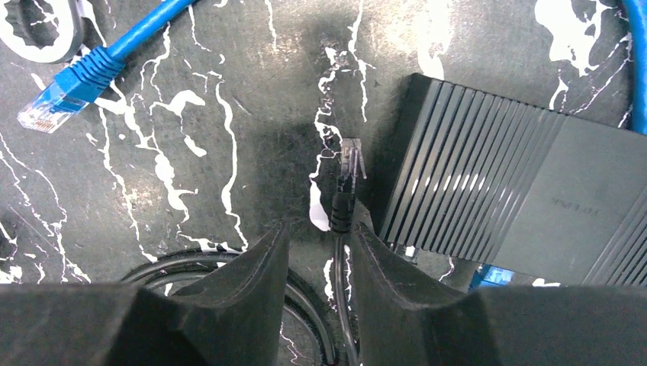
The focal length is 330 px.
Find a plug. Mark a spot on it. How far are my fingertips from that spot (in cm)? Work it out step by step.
Where the fingertips would meet: pixel (319, 228), depth: about 14.9 cm
Plug: pixel (84, 79), depth: about 12.4 cm
Forward = object depth - fingertip depth = 12.4 - 14.9 = -2.5 cm
Right of the fingertips: about -8.9 cm
Down from the fingertips: about -6.0 cm
Total distance = sqrt(forward^2 + right^2 + down^2) = sqrt((-2.5)^2 + (-8.9)^2 + (-6.0)^2) = 11.0 cm
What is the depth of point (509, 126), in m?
0.117
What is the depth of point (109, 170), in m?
0.156
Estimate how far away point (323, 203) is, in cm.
16.0
